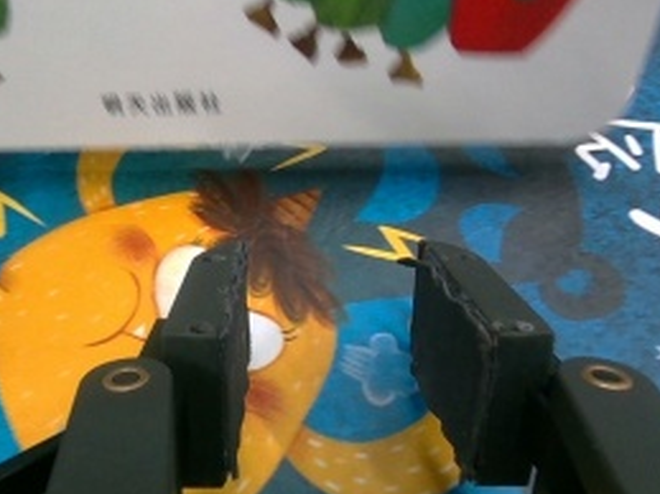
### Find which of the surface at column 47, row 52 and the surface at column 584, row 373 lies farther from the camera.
My answer is the surface at column 47, row 52.

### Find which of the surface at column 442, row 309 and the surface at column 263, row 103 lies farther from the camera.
My answer is the surface at column 263, row 103.

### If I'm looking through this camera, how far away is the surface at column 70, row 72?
About 116 mm from the camera.

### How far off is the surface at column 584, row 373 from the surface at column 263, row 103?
About 85 mm, straight-line.

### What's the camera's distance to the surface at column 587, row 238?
Looks like 125 mm.

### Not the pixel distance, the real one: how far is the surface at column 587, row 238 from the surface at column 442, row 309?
Approximately 59 mm.

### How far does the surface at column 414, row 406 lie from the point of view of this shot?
Around 105 mm.

